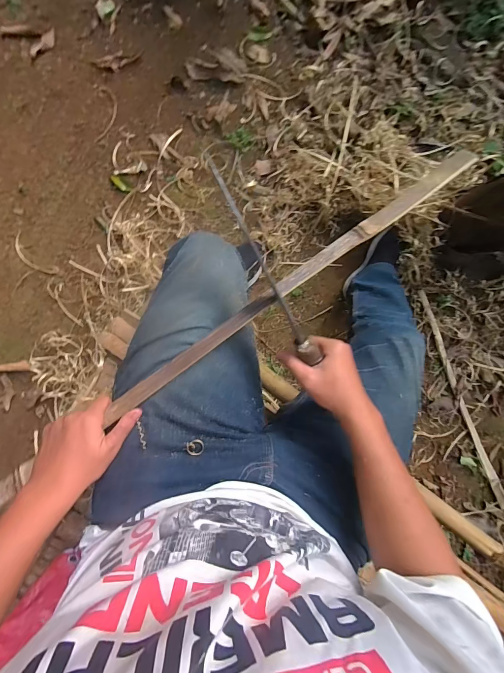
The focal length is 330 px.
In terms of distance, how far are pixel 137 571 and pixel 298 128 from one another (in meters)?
1.09

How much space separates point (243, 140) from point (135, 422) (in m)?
0.91

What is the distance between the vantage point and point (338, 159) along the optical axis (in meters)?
0.91

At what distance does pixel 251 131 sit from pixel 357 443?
3.143 ft

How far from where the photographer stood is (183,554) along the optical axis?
0.30 metres

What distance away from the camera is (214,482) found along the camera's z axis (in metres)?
0.39

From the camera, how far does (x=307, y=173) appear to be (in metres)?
0.95

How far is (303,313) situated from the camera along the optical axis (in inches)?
40.75

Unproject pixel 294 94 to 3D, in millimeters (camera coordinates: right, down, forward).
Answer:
(128, -727, 993)

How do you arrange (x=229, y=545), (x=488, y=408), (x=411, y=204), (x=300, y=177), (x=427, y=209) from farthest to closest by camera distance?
1. (x=488, y=408)
2. (x=300, y=177)
3. (x=427, y=209)
4. (x=411, y=204)
5. (x=229, y=545)

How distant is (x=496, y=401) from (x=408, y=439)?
84.3cm

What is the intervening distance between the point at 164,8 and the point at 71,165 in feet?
1.75

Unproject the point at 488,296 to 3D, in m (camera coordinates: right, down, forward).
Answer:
(0.746, -0.126, 1.038)

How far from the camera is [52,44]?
0.95 metres

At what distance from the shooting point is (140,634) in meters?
0.22

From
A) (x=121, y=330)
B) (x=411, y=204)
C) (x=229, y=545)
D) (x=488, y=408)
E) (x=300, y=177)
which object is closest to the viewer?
(x=229, y=545)

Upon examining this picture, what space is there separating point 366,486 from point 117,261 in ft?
2.82

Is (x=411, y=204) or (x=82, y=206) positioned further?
(x=82, y=206)

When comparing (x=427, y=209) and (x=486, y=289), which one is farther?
(x=486, y=289)

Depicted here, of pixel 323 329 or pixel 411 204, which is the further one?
pixel 323 329

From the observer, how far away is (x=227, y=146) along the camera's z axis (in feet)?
3.21

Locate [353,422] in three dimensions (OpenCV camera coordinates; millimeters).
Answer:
(120, 102, 389)

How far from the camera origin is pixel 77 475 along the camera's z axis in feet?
1.22
